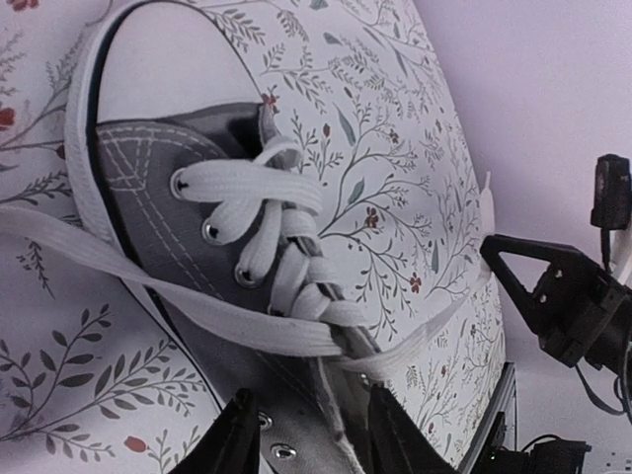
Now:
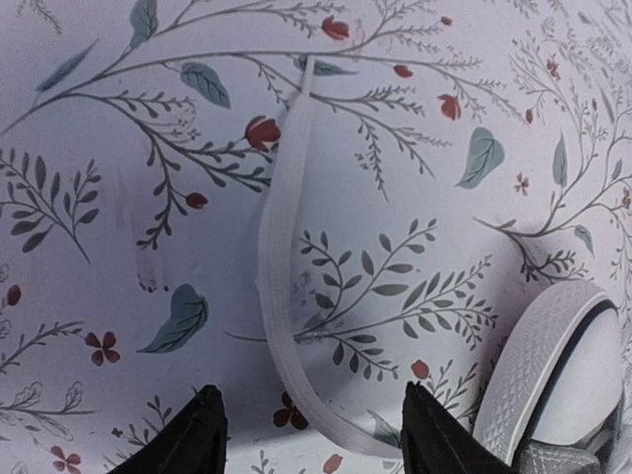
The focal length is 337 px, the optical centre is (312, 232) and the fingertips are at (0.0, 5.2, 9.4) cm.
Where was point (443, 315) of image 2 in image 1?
[140, 392]
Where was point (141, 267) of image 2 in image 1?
out of view
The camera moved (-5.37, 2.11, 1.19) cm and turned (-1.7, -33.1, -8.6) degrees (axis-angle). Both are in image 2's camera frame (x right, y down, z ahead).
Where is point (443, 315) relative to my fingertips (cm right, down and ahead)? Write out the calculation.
Same point in image 1: (140, 392)
Lens distortion: too large to triangulate
Depth by eye ≈ 11.9 cm
Right of the camera ≈ 5.0 cm
Down from the camera ≈ 3.2 cm
From the fingertips = (right, down, depth) - fingertips = (5.0, 3.2, 11.9) - (0.0, 5.2, 9.4) = (5.0, -2.0, 2.5) cm
Would closing now pinch that exact spot? no
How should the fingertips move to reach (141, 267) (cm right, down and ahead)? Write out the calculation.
Same point in image 1: out of view, so can't triangulate
Depth by eye ≈ 9.5 cm
Right of the camera ≈ -5.3 cm
Down from the camera ≈ 1.1 cm
From the fingertips = (right, down, depth) - fingertips = (-5.3, 1.1, 9.5) - (0.0, 5.2, 9.4) = (-5.3, -4.1, 0.1) cm
Would closing now pinch that exact spot? no
